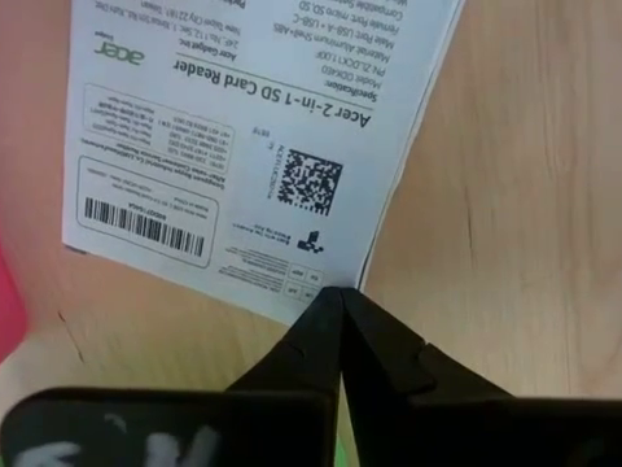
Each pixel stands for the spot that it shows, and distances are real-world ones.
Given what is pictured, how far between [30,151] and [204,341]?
0.082 meters

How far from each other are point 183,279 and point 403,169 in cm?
6.7

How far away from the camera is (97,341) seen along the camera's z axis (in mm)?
147

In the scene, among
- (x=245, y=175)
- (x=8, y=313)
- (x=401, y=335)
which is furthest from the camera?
(x=8, y=313)

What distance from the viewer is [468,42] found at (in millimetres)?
97

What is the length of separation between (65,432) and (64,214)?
0.346ft

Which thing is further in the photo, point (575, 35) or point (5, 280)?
point (5, 280)

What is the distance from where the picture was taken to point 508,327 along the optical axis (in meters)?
0.116

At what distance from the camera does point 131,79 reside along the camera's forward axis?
0.100m

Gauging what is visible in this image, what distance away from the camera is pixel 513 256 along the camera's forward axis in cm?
11.0

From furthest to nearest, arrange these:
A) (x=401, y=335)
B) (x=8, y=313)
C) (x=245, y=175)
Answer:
(x=8, y=313) → (x=245, y=175) → (x=401, y=335)

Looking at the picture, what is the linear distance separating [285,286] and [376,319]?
3.4 cm

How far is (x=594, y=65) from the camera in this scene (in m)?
0.094

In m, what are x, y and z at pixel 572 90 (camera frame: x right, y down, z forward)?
(0.058, -0.032, 0.096)

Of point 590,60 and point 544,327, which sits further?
point 544,327

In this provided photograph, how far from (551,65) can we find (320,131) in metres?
0.053

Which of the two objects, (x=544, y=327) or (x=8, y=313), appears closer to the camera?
(x=544, y=327)

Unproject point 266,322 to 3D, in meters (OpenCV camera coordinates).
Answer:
(-0.014, 0.028, 0.131)

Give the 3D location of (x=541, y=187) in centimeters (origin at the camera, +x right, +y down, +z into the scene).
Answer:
(5.6, -1.1, 10.4)

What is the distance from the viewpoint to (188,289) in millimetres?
132

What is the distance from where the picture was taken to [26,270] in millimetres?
142

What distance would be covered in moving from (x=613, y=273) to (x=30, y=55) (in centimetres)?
16.9

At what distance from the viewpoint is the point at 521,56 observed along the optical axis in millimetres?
96
